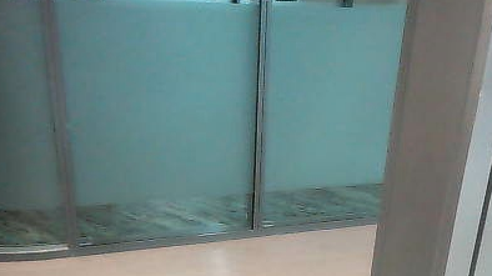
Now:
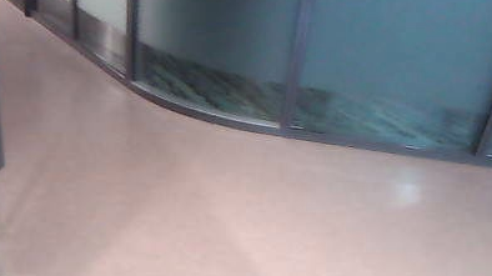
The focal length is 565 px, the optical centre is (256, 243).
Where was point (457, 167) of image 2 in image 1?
[243, 241]
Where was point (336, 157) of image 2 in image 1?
[132, 263]
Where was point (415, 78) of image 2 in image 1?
[183, 174]
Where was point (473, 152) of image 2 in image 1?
[252, 226]
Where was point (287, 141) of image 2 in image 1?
[81, 260]
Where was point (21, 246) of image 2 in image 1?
out of view
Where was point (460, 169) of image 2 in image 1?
[245, 242]
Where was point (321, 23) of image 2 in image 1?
[82, 145]
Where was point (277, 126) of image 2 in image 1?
[66, 248]
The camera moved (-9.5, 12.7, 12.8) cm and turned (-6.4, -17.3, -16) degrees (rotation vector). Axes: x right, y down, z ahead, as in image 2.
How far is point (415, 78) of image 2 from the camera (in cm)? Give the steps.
In image 1: (183, 174)
Lens distortion: small
Corrected for the turn = (183, 174) rotated by (6.4, 17.3, 16) degrees = (385, 114)
Shift in y = 114 − 78 = 36 px
Pixels from centre = 114 − 243 = -129 px
Depth = (focal length × move down − pixels from centre × move ahead) ÷ shift = (565 × 12.7 − (-129) × 12.8) ÷ 36 = (7175.5 − (-1651.2)) ÷ 36 = 8826.7 ÷ 36 = 245.2 cm
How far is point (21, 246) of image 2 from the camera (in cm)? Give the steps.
In image 1: out of view, so can't triangulate
Depth ≈ 161.9 cm
